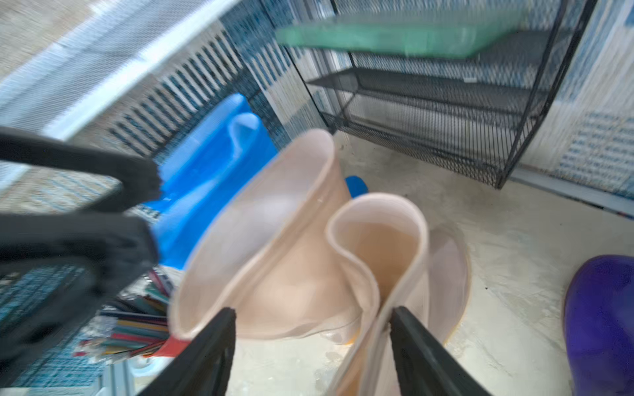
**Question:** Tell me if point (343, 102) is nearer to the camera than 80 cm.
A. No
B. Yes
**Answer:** B. Yes

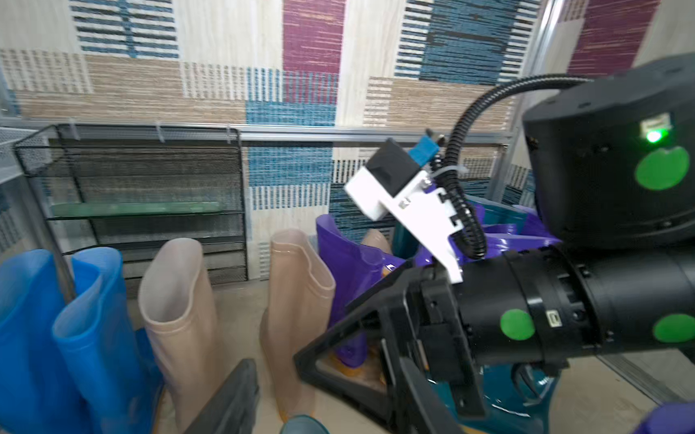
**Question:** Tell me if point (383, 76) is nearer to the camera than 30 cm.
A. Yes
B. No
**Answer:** B. No

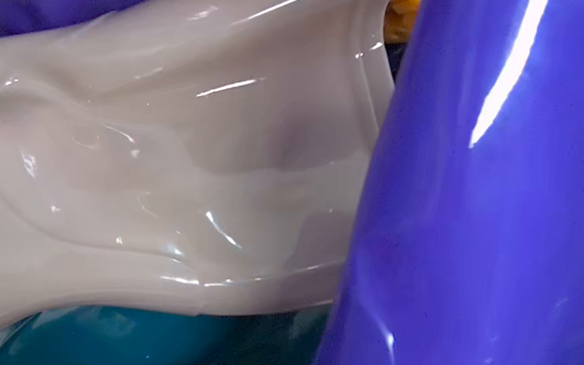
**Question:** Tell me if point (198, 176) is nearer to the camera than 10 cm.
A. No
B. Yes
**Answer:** A. No

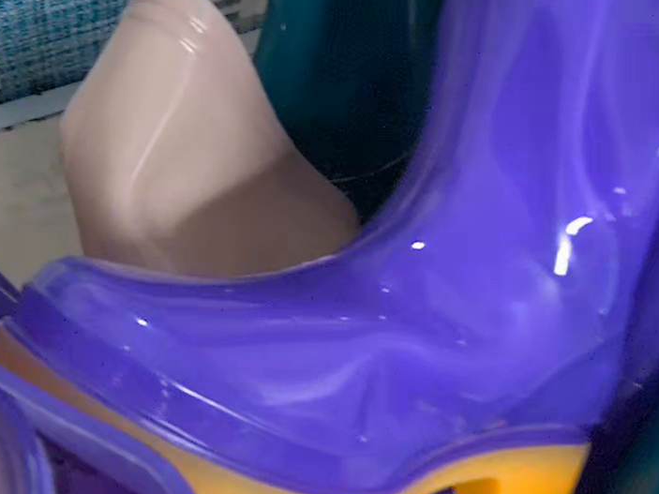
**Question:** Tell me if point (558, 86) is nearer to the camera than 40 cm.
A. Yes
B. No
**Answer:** A. Yes

